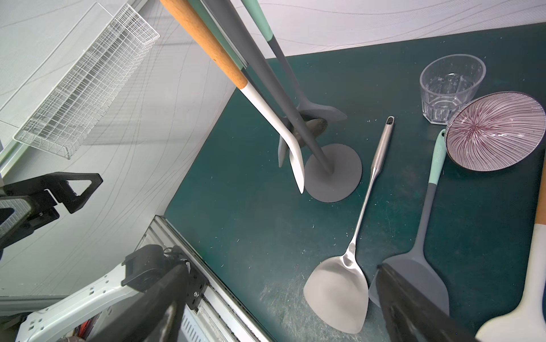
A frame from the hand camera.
Operator: For this image, determine the depth of the loose grey spatula at pixel 420,267.
Robot: ~301 mm
Operator: Tell me the along-axis distance from the gripper's tips to the tilted striped bowl at pixel 496,133.
Robot: ~219 mm
Operator: Q: lateral offset of the steel spatula at pixel 340,292 from the end effector's fingertips.
Robot: right by 105 mm
Operator: Could you estimate how far the kitchen utensil rack at pixel 336,174 is from the fingertips of the gripper?
Robot: ~374 mm
Operator: In the photo, does the tilted striped bowl at pixel 496,133 appear to the left of the hand? Answer yes or no.
Robot: no
Operator: Figure out whether the loose grey spatula at pixel 420,267 lies left or right of the hand.
Robot: right
